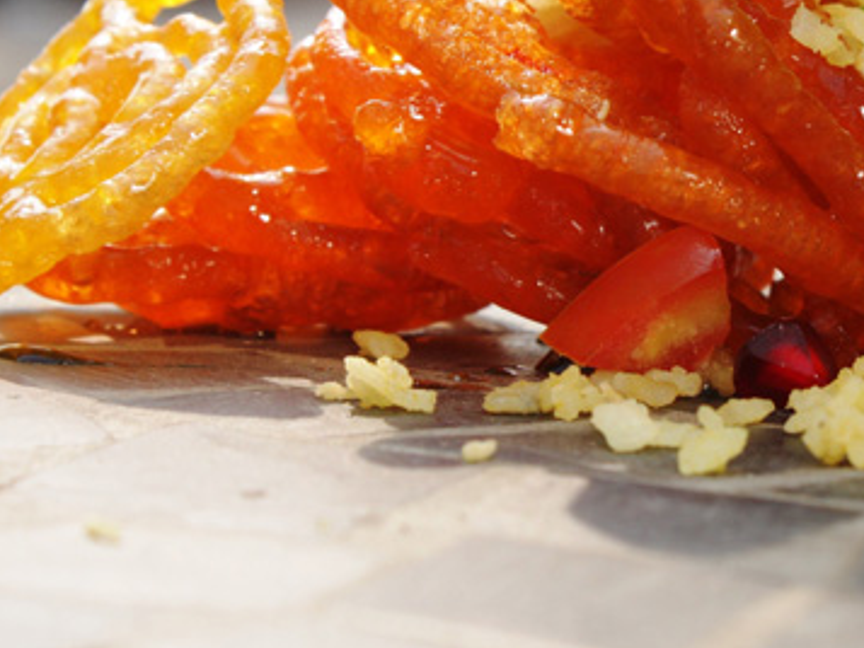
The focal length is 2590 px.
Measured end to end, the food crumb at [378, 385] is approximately 1.1 centimetres.
